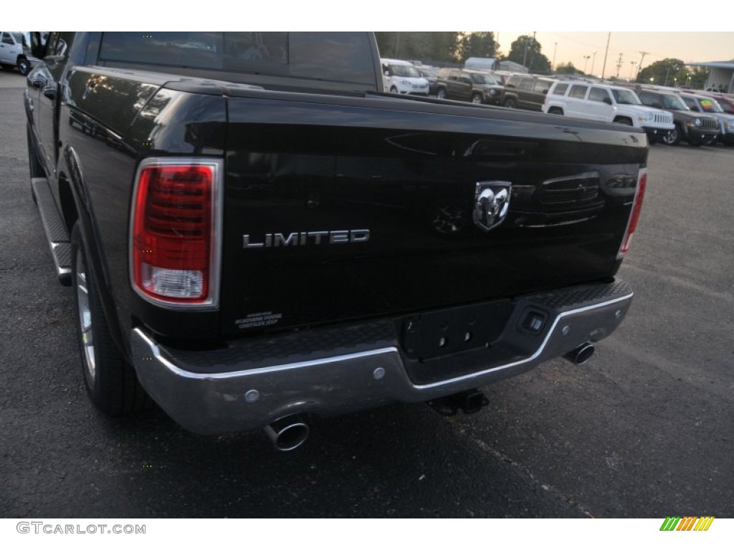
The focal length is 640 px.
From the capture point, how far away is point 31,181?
17.3ft

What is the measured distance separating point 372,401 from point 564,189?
1214mm

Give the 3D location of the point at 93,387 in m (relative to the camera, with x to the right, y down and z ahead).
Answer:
(-1.24, 0.51, 2.92)

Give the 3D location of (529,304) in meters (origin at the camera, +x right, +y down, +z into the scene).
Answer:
(0.71, 0.13, 2.80)

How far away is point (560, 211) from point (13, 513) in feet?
7.99

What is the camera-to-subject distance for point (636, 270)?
6152 mm

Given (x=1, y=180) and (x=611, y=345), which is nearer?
(x=611, y=345)

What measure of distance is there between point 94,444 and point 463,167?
1.96m

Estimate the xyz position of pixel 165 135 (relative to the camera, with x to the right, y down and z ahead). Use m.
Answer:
(-0.60, -0.42, 1.91)

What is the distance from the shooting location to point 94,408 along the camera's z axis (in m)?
3.05

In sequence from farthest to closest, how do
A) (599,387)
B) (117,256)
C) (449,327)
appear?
(599,387) > (449,327) > (117,256)

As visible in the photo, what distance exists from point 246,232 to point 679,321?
403 centimetres

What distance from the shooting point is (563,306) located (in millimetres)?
2799

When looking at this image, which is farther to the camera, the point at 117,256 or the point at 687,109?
the point at 687,109

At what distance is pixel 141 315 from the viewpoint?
6.92ft

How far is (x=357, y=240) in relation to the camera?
2.21 meters

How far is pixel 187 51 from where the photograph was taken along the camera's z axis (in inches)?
147

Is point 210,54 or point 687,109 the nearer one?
point 210,54

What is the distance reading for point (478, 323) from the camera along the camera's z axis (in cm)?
271

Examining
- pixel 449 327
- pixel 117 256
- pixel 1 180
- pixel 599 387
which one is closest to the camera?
pixel 117 256

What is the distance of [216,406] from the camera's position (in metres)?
2.02

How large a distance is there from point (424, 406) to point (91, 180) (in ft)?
6.31

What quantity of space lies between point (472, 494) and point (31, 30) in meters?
4.09
